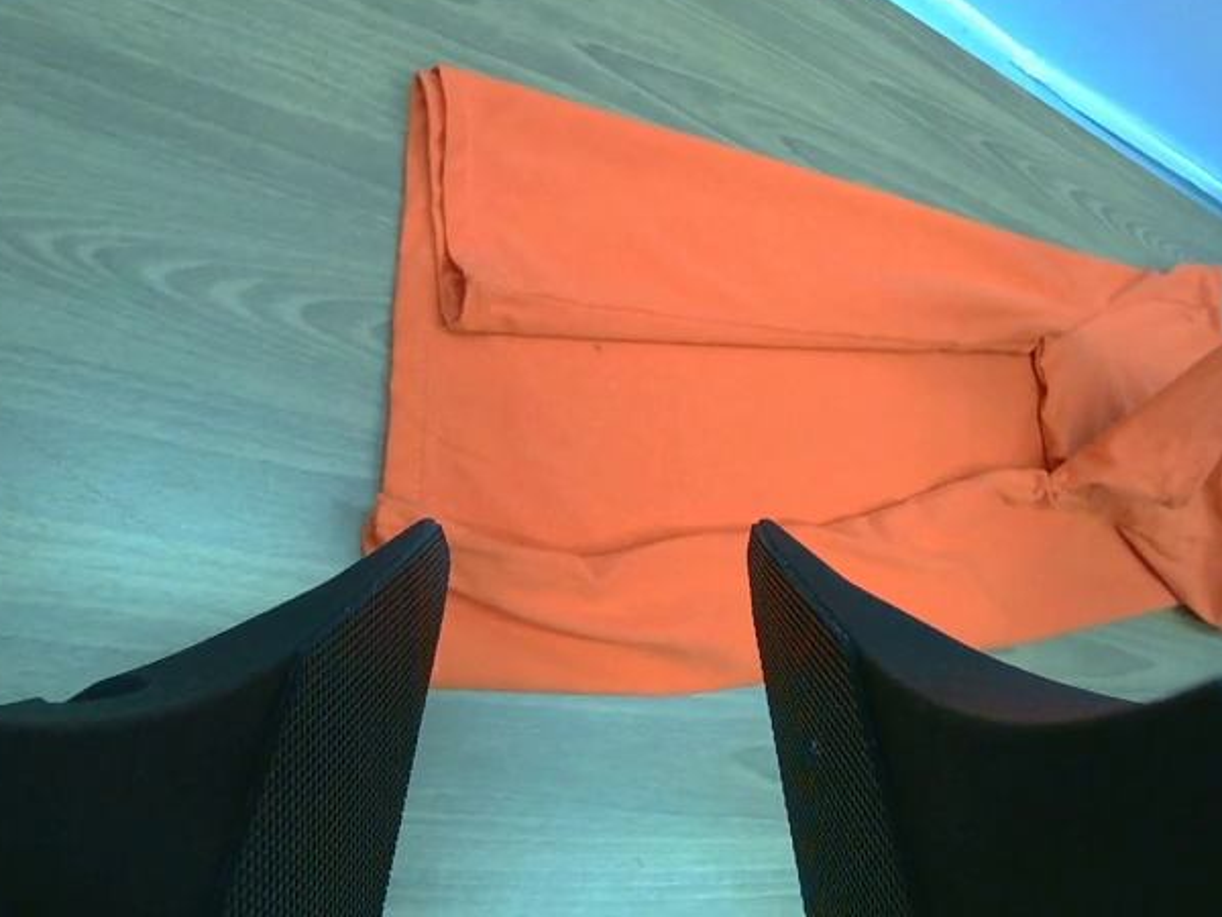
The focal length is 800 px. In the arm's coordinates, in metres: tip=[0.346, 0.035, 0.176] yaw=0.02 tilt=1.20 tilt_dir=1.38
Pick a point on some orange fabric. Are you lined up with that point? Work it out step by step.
Orange fabric: at (669, 337)
Spot straight below the gripper: (401, 586)
Gap right in the image ≈ 0.111 m
Gap up in the image ≈ 0.115 m
Image right, in the arm's axes = (cos(yaw), sin(yaw)) = (cos(0.02), sin(0.02)) = (1.000, 0.020)
Image up, in the arm's axes = (-sin(yaw), cos(yaw)) = (-0.020, 1.000)
Move = gap right × image right + gap up × image up = 0.111 × (1.000, 0.020) + 0.115 × (-0.020, 1.000) = (0.109, 0.117) m
Goal = tip + move = (0.346, 0.035) + (0.109, 0.117) = (0.455, 0.152) m
Length of the move = √(0.109² + 0.117²) = 0.160 m
Lined up (within 0.02 m)? 0.160 ≥ 0.02, so no
